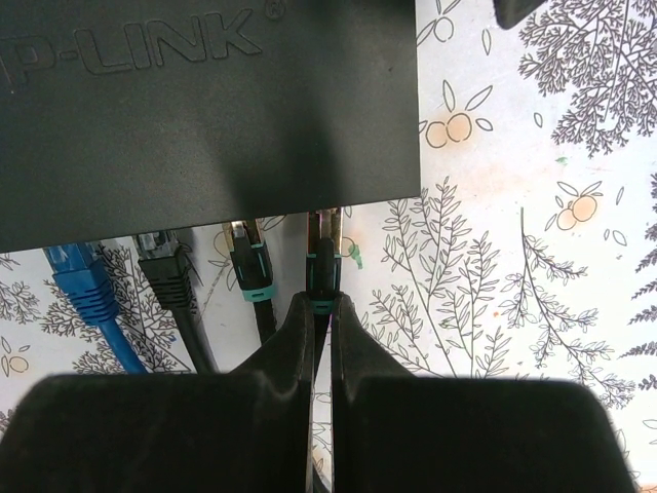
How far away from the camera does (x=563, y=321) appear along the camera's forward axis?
0.566ft

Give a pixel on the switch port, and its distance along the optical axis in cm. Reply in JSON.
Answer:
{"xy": [326, 201], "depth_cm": 11.9}

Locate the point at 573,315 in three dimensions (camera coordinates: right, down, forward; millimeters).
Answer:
(105, 28, 172)

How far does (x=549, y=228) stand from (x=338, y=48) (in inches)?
4.25

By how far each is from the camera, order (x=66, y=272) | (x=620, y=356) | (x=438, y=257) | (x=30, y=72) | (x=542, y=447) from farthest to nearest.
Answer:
(x=620, y=356) > (x=438, y=257) > (x=66, y=272) > (x=30, y=72) > (x=542, y=447)

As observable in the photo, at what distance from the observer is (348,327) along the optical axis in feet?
0.352

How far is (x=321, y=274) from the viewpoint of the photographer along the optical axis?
0.436 feet

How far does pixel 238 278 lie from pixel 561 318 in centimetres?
13.6

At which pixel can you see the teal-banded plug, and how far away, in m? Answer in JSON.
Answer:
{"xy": [325, 256], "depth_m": 0.131}

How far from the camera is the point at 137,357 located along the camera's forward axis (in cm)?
15.4

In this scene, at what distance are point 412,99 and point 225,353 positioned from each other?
120 mm

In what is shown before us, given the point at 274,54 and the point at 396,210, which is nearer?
the point at 274,54

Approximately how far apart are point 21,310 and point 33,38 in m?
0.104

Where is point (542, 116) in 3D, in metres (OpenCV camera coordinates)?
(0.075, -0.047, 0.140)

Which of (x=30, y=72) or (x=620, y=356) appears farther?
(x=620, y=356)

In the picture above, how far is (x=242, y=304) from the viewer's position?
0.158 metres

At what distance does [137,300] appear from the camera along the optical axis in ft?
0.508

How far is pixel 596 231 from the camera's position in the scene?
158 mm

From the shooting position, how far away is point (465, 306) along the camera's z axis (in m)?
0.166
